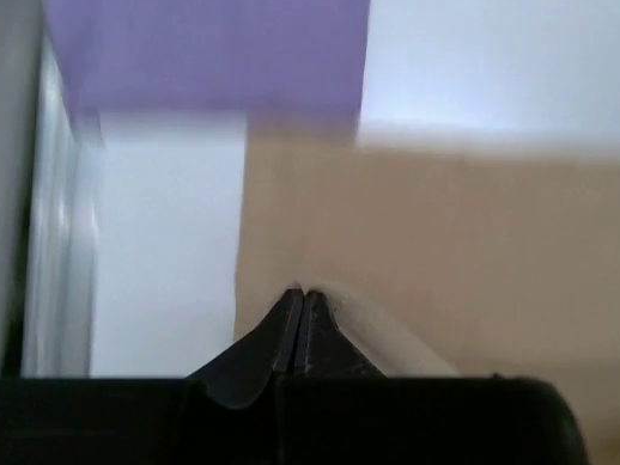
* **farther one between point <476, 259> and point <251, 380>:** point <476, 259>
* **camera depth of point <386, 309>:** 38.4 centimetres
* **real distance point <386, 309> to point <476, 259>:** 8.5 centimetres
* **distance camera to point <84, 140>:** 42.9 centimetres
* **sensor-to-point <137, 250> distance:** 42.3 centimetres
* **straight-line distance point <137, 250> to point <251, 380>:** 37.3 centimetres
